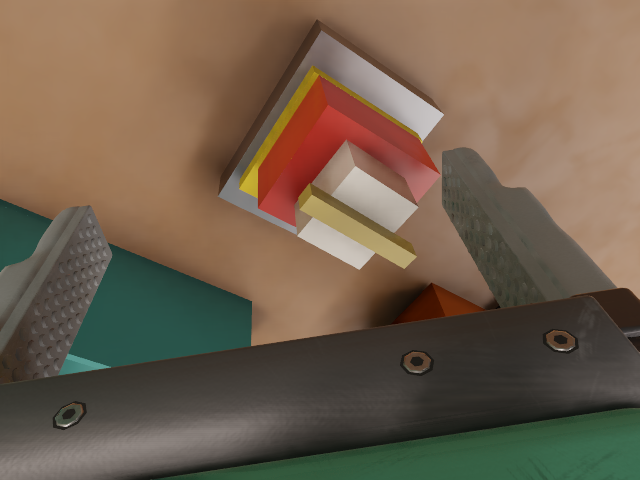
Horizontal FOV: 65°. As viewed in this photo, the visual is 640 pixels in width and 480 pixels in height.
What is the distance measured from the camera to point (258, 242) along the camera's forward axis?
0.833 feet

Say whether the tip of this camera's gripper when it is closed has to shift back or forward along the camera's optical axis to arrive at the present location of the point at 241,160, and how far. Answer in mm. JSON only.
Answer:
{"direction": "forward", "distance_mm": 43}

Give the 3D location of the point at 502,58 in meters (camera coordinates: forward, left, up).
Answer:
(0.211, -0.076, 0.076)

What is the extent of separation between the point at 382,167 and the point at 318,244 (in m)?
0.033

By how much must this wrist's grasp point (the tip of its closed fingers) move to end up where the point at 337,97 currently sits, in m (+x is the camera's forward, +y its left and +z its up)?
(0.009, -0.022, 0.037)

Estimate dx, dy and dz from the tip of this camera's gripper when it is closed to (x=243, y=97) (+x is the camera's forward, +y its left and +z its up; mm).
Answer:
(46, 16, 48)

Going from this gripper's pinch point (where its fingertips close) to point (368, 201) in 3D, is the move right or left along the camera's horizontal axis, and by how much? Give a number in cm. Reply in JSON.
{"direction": "right", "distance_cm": 3.1}

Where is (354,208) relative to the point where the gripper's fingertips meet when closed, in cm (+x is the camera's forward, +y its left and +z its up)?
(-0.6, -2.6, -0.2)

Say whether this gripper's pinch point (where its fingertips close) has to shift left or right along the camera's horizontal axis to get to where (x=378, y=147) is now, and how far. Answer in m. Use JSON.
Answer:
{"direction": "right", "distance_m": 0.035}

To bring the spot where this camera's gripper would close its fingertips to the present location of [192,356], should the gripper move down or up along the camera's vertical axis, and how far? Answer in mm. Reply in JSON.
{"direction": "down", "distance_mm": 30}

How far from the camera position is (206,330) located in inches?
9.45

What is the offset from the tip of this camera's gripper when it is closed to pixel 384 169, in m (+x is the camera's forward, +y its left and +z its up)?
(0.003, -0.037, 0.012)

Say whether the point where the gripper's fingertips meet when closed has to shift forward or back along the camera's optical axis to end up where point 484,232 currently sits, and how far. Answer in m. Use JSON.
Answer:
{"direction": "back", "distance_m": 0.036}

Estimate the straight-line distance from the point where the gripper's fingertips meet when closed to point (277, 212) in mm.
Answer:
15

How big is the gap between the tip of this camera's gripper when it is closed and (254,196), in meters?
0.047

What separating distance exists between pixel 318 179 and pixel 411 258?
0.133 ft

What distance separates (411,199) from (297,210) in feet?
0.127

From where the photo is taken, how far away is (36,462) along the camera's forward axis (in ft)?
0.218

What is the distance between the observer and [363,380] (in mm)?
71

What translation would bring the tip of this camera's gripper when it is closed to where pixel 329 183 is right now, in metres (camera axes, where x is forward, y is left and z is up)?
(-0.004, -0.019, 0.006)
